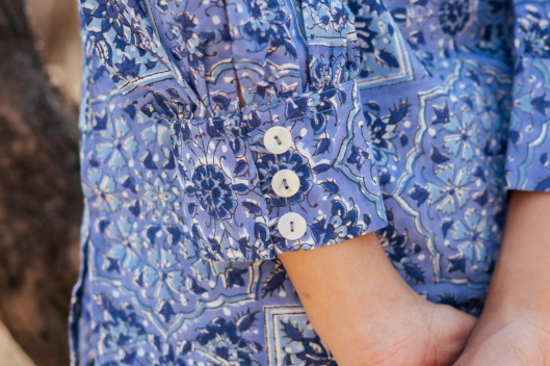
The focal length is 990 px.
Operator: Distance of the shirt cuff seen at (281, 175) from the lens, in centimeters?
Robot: The range from the camera to the shirt cuff seen at (281, 175) is 50 cm.
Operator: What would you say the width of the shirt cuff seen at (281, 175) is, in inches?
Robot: The real-world width of the shirt cuff seen at (281, 175) is close to 4 in.
